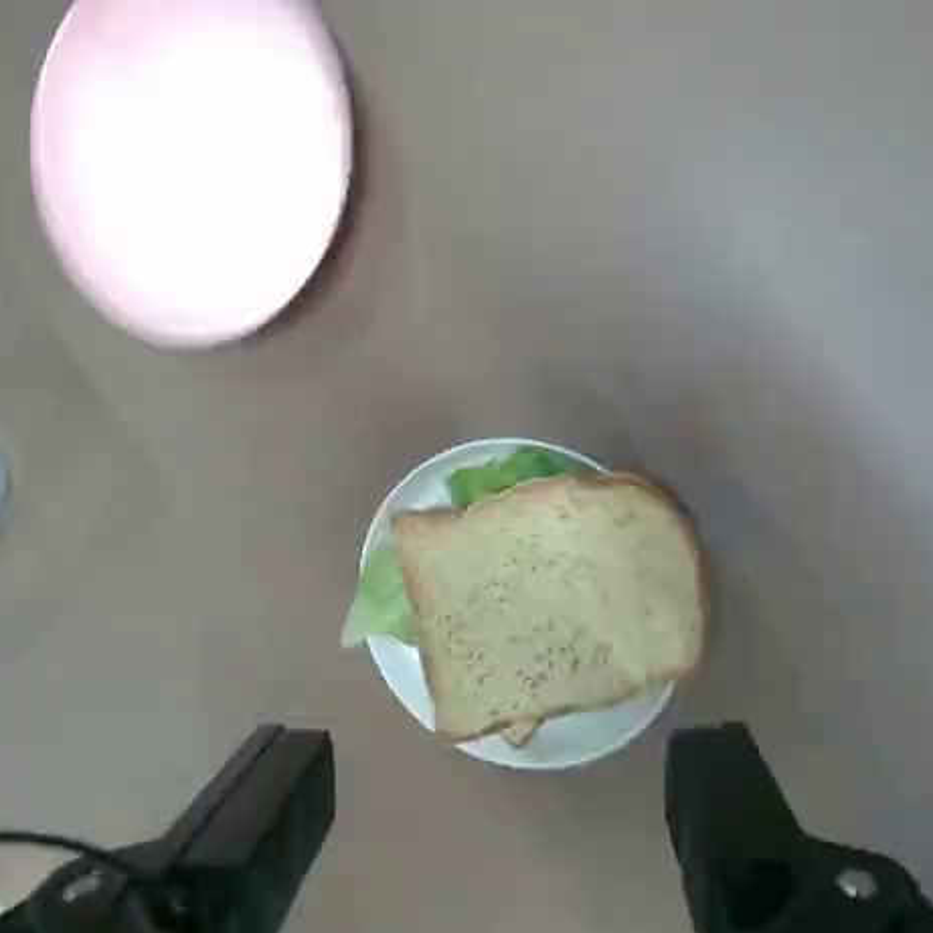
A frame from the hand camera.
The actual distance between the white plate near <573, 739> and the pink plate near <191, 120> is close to 16.0in.
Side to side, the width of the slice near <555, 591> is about 5.3in.
